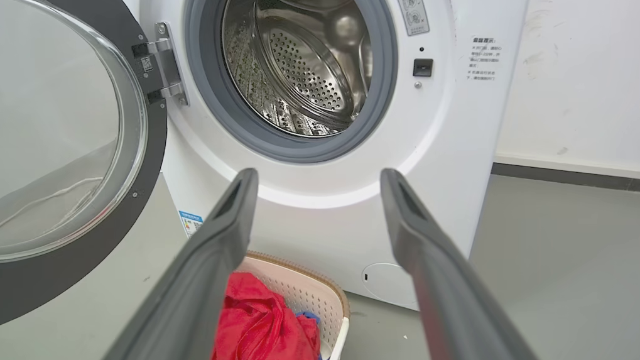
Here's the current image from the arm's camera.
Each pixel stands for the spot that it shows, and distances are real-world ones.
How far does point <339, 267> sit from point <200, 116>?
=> Estimated: 39.1 cm.
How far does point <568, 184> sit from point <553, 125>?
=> Estimated: 19.9 cm.
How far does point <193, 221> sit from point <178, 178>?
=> Estimated: 12.0 cm.
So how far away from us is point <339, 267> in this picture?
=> Around 61.6 cm.
